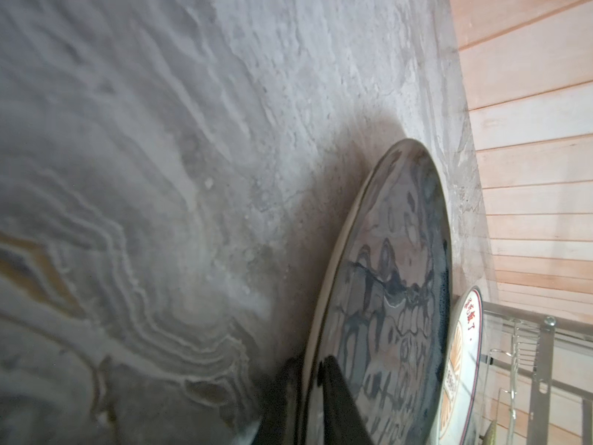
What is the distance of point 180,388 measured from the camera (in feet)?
0.223

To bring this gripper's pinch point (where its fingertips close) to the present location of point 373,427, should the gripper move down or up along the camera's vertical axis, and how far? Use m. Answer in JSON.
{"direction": "down", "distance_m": 0.046}

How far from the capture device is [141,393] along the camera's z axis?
0.203 feet

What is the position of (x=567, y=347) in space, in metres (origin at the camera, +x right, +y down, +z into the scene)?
(0.299, 0.128, 0.253)

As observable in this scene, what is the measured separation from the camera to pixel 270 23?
0.271 ft

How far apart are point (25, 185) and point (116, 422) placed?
51 mm

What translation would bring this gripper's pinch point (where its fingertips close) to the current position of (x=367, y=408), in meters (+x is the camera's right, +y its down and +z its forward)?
(0.031, 0.033, 0.027)

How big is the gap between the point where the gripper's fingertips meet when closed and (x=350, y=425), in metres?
0.033

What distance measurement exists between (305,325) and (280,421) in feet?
0.128

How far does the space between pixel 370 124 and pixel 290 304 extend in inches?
3.64

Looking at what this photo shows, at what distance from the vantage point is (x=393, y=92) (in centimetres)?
14.3

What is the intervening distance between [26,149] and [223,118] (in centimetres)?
4.0

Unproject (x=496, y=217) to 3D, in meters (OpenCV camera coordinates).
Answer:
(0.346, -0.008, 0.412)

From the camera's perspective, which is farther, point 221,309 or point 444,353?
point 444,353

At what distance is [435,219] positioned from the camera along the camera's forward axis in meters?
0.167

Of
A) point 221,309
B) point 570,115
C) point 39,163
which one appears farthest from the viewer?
point 570,115

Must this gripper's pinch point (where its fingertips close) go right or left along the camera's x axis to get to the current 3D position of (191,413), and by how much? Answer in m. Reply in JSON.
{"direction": "left", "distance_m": 0.034}

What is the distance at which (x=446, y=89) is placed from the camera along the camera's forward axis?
209mm

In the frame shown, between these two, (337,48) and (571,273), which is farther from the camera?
(571,273)

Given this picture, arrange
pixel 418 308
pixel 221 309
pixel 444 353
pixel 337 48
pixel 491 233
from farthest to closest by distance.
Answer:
pixel 491 233 > pixel 444 353 > pixel 418 308 > pixel 337 48 > pixel 221 309

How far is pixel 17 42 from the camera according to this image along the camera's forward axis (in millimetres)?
47

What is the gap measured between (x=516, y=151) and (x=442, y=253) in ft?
0.776

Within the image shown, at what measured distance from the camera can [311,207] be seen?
100mm

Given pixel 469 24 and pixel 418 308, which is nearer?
pixel 418 308

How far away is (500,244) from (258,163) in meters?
0.566

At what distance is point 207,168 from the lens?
0.232 feet

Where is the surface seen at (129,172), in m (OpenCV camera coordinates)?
(-0.037, -0.010, 0.058)
